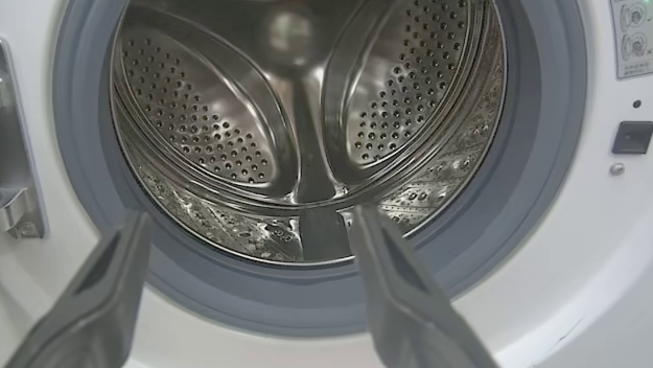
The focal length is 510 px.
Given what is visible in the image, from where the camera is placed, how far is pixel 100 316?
0.081 metres

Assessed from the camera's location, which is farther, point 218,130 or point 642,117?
point 218,130

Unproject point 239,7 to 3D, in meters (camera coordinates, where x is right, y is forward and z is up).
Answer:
(-0.110, 0.648, 0.222)

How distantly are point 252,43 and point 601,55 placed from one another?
1.447 ft

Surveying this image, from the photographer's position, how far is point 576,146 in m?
0.365

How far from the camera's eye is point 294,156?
0.755 meters

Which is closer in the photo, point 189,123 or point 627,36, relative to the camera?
point 627,36

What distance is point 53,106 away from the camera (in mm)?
313

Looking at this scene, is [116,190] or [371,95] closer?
[116,190]

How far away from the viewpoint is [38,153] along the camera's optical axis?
0.326 meters

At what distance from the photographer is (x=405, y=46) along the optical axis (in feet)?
2.300

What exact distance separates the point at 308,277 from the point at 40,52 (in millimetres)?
273

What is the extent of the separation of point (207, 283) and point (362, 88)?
16.27 inches

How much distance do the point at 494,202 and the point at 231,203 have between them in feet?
1.483

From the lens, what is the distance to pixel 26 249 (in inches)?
13.93

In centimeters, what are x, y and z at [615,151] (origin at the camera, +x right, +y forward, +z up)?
(18.9, 36.3, 2.1)

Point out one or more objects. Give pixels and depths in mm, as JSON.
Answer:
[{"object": "steel drum", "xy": [306, 71], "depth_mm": 699}]

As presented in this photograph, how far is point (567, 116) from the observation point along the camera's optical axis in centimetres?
34.7
